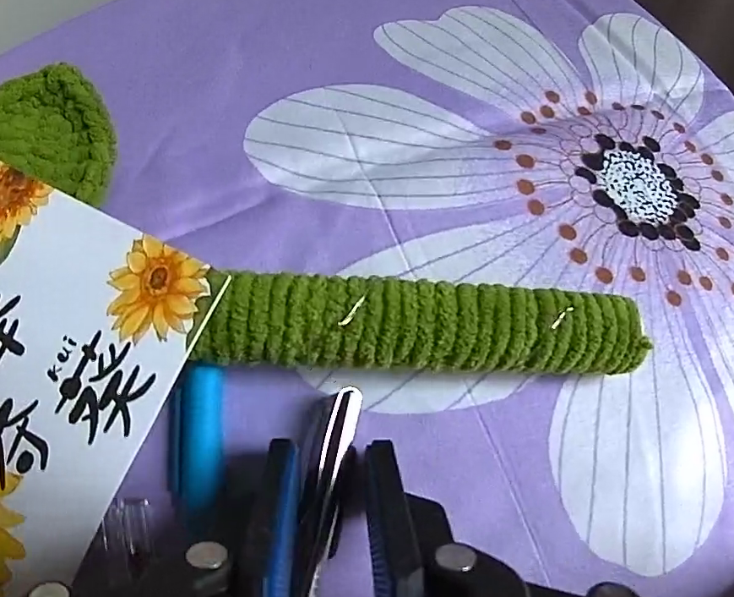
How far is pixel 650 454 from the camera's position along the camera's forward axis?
0.13 meters

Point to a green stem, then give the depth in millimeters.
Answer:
(421, 325), 118 millimeters

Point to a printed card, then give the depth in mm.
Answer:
[33, 350], 105 mm

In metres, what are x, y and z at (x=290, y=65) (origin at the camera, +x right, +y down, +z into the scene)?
(-0.029, -0.093, 0.190)

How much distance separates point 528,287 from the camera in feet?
0.49

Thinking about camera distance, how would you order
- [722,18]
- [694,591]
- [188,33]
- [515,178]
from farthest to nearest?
[722,18] > [188,33] > [515,178] > [694,591]

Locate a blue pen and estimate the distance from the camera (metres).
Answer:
(202, 435), 0.120 metres

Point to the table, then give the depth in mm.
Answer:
(421, 29), 203 mm

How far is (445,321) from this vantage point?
0.12 meters

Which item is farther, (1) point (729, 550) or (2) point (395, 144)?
(2) point (395, 144)

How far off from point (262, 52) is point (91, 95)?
7.1 cm

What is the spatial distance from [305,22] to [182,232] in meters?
0.12

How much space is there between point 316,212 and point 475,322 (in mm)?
64

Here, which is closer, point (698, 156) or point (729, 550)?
point (729, 550)

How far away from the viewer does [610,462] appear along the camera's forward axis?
0.12 metres

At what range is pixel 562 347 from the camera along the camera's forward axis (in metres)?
0.12

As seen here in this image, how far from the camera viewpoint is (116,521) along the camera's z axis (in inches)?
4.35

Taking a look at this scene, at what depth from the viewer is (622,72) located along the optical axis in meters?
0.20

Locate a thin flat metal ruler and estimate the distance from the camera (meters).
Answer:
[316, 519], 0.114 meters

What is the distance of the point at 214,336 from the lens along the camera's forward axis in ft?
0.38

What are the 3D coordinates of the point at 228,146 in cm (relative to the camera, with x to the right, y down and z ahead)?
(-4.7, -5.3, 17.0)

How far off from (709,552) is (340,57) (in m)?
0.22
